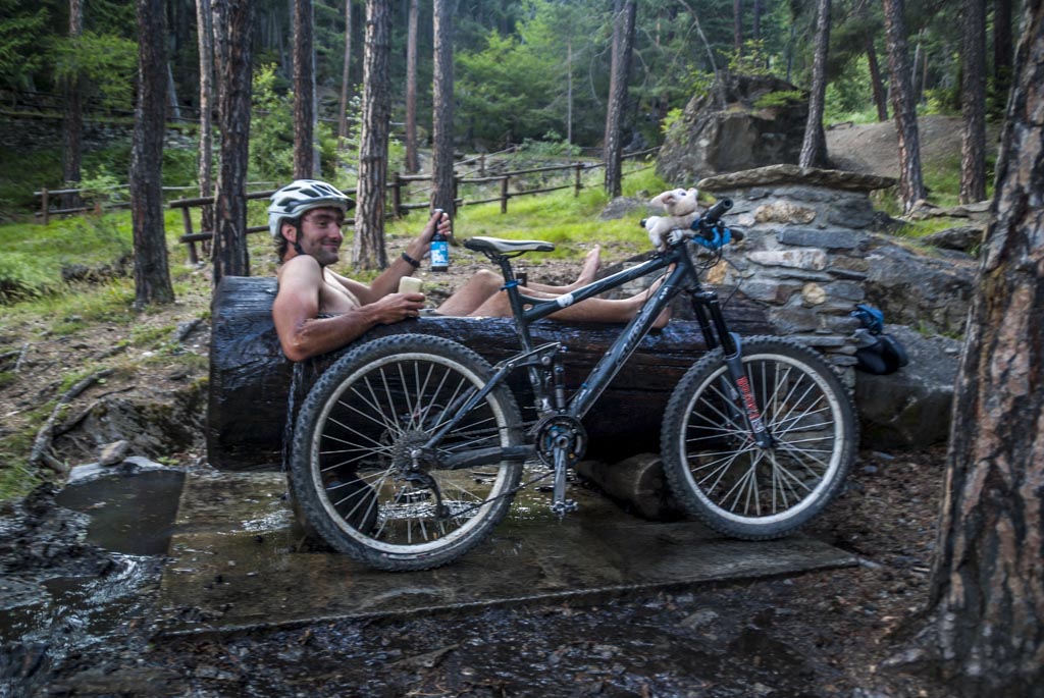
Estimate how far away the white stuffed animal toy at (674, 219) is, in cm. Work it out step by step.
Endpoints: (663, 192), (663, 249)
True span ≈ 27.4 cm
Apparent span = 249 - 192 = 57 px
Focal length ≈ 800 px
Distance = focal length × true span / apparent span = 800 × 27.4 / 57 = 384.6 cm
